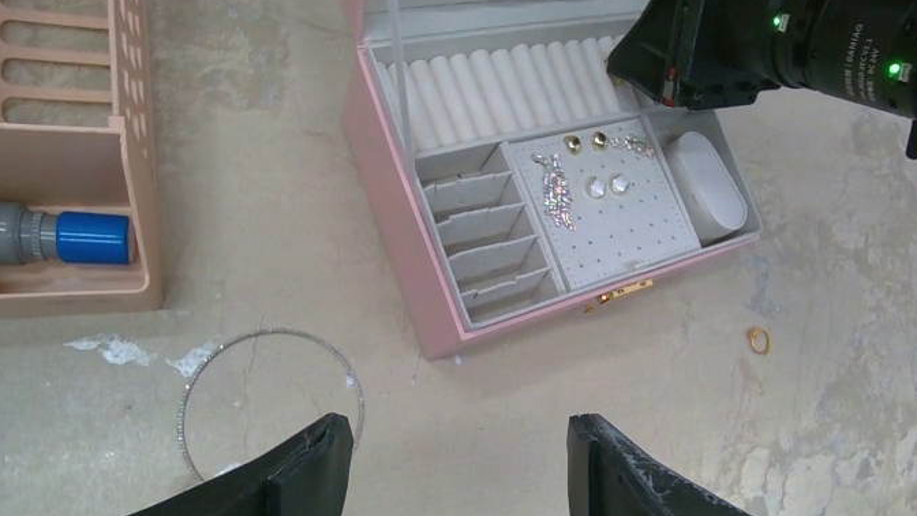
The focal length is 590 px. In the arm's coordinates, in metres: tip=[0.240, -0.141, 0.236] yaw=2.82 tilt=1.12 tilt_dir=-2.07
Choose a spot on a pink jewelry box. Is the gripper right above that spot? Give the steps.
Pink jewelry box: pixel (482, 257)
Spot straight below the gripper: (354, 458)
Error right in the picture ≈ 0.052 m
Error up in the picture ≈ 0.106 m
Picture right, in the arm's axes = (cos(yaw), sin(yaw)) = (cos(2.82), sin(2.82)) = (-0.949, 0.316)
Picture up, in the arm's axes = (-sin(yaw), cos(yaw)) = (-0.316, -0.949)
Move = error right × picture right + error up × picture up = 0.052 × (-0.949, 0.316) + 0.106 × (-0.316, -0.949) = (-0.083, -0.084) m
Target = tip + move = (0.240, -0.141) + (-0.083, -0.084) = (0.157, -0.225) m
Length of the move = √((-0.083)² + (-0.084)²) = 0.118 m
Lined up (within 0.02 m)? 0.118 ≥ 0.02, so no
